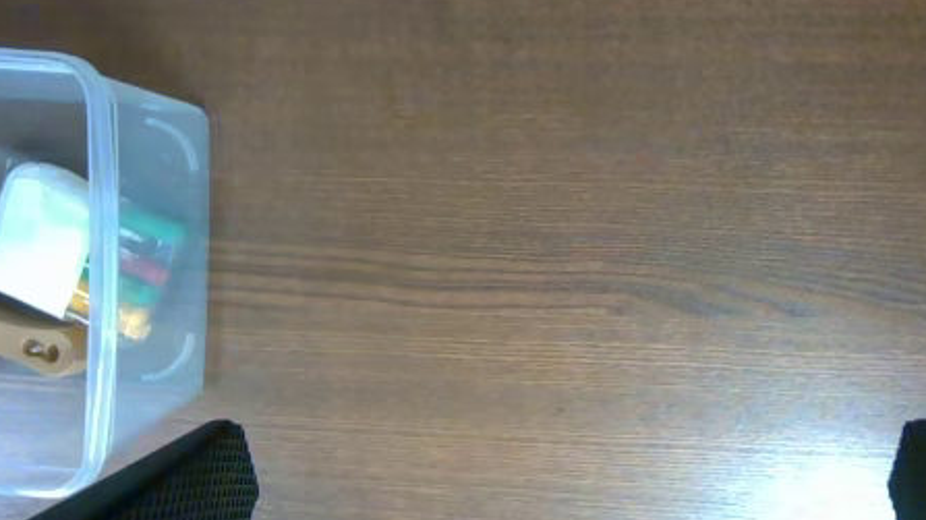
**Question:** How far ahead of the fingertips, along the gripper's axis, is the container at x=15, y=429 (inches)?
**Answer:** around 8.7 inches

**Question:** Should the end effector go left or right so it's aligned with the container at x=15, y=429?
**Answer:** left

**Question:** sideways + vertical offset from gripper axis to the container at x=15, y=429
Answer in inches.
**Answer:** 12.4 inches left; 8.0 inches down

